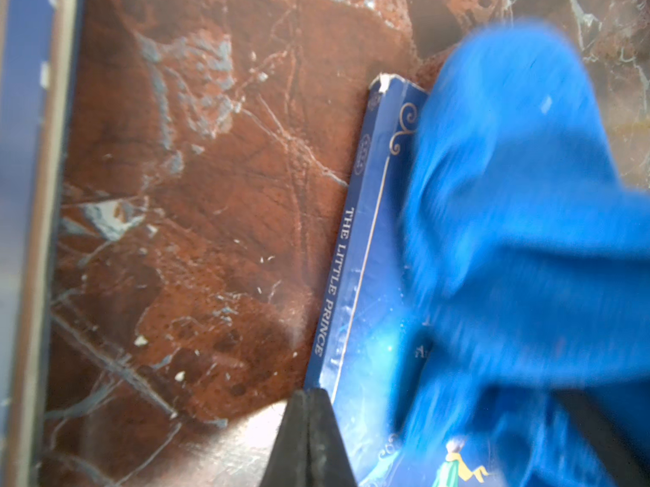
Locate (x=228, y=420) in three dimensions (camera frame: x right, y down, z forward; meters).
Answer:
(-0.032, 0.055, 0.094)

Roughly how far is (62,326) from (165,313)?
0.078ft

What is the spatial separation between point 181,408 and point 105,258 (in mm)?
48

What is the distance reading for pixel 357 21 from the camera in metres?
0.098

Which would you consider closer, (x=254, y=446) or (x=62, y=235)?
(x=62, y=235)

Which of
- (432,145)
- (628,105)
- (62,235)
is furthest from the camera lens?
(628,105)

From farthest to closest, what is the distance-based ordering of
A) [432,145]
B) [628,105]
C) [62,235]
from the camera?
[628,105]
[432,145]
[62,235]

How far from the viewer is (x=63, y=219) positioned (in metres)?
0.068

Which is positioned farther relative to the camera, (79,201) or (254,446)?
(254,446)

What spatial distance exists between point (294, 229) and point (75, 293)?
62mm

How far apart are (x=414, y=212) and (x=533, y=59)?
0.230 feet

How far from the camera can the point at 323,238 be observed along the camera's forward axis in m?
0.102

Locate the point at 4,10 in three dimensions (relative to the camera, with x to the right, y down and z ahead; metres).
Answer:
(-0.051, -0.035, 0.043)

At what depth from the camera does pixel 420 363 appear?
11.9cm

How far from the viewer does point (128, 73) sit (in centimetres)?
7.0

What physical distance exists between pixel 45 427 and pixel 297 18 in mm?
129

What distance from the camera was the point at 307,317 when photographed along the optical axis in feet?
0.338

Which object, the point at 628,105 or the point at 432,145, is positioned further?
the point at 628,105

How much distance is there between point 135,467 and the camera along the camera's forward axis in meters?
0.083

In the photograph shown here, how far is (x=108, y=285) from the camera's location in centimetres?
7.4

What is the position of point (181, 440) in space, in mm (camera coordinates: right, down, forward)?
(-45, 58, 88)

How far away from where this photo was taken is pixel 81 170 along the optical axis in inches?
2.68

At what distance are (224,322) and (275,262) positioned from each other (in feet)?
0.078
